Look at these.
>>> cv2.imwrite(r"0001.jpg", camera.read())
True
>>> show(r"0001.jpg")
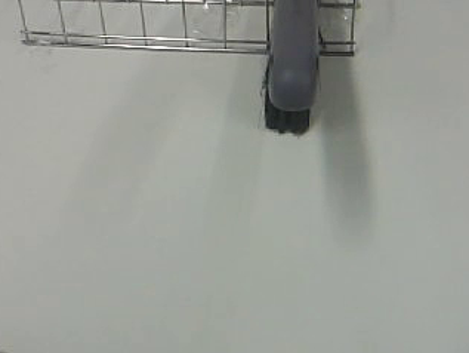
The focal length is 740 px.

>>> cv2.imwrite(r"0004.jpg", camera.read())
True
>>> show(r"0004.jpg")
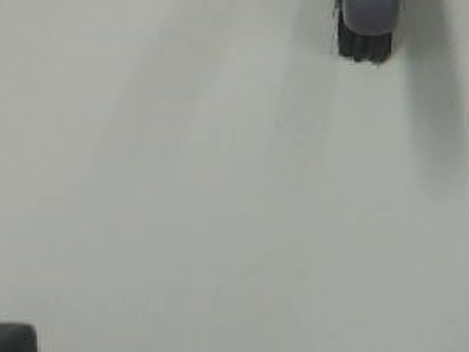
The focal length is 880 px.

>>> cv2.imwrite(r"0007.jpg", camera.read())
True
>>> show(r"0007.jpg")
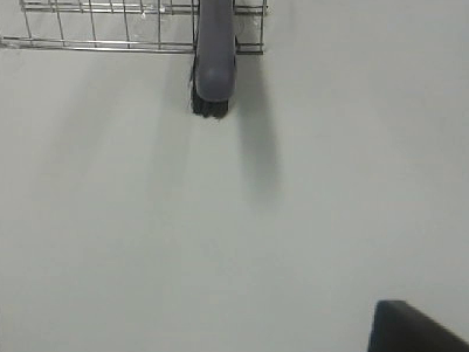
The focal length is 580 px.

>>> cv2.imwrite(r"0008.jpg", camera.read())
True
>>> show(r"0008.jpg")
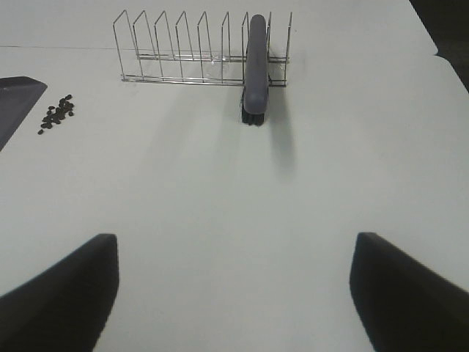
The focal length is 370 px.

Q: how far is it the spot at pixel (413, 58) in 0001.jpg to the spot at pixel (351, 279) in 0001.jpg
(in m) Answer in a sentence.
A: A string stretched from the spot at pixel (413, 58) in 0001.jpg to the spot at pixel (351, 279) in 0001.jpg would measure 0.260 meters.
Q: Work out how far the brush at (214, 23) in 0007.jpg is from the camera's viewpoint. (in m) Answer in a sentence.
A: The range from the camera to the brush at (214, 23) in 0007.jpg is 0.500 meters.
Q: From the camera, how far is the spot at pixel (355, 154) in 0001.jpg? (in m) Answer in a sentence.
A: In camera coordinates, the spot at pixel (355, 154) in 0001.jpg has a depth of 0.551 meters.
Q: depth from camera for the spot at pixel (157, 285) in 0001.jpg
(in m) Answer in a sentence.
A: The distance between the lens and the spot at pixel (157, 285) in 0001.jpg is 0.462 meters.
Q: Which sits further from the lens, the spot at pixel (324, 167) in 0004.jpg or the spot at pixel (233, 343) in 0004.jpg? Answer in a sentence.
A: Seen from the camera, of the spot at pixel (233, 343) in 0004.jpg and the spot at pixel (324, 167) in 0004.jpg the further one is the spot at pixel (324, 167) in 0004.jpg.
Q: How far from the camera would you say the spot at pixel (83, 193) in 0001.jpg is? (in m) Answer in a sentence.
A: The spot at pixel (83, 193) in 0001.jpg lies at roughly 0.529 meters from the camera.
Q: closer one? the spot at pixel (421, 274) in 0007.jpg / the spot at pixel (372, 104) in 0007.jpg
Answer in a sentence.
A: Between the spot at pixel (421, 274) in 0007.jpg and the spot at pixel (372, 104) in 0007.jpg, the lens is nearest to the spot at pixel (421, 274) in 0007.jpg.
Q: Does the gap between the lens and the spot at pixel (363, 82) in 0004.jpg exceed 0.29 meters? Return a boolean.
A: true
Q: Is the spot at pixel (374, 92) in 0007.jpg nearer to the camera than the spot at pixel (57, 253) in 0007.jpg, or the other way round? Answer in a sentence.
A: Checking the spot at pixel (57, 253) in 0007.jpg against the spot at pixel (374, 92) in 0007.jpg, the one with less depth is the spot at pixel (57, 253) in 0007.jpg.
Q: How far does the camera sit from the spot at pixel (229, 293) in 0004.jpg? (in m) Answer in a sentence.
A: The spot at pixel (229, 293) in 0004.jpg lies at roughly 0.445 meters from the camera.
